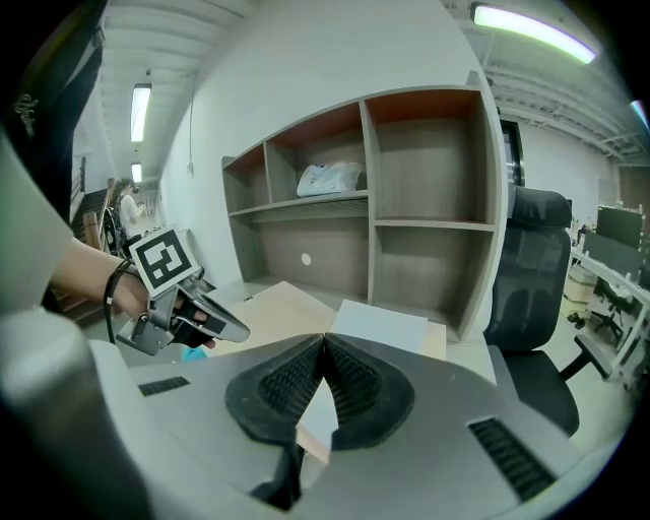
What's the camera depth reading for the point at (341, 383)? -> Around 7.7 centimetres.
The point at (225, 171) or the point at (248, 259): which one is farther away from the camera? -> The point at (248, 259).
Estimate how far from the lens the point at (286, 345) is. -> Around 8.4 centimetres.
Quick sanity check: the point at (288, 195) more than 30 centimetres out from the camera? -> Yes.
I need the actual distance from the point at (341, 383) to the point at (374, 256), not the on-screen one. -> Around 29.8 centimetres.
closer one? the point at (271, 349) / the point at (374, 256) -> The point at (271, 349).
Distance of the point at (288, 195) relative to the point at (286, 345)? -> Around 51.9 centimetres.
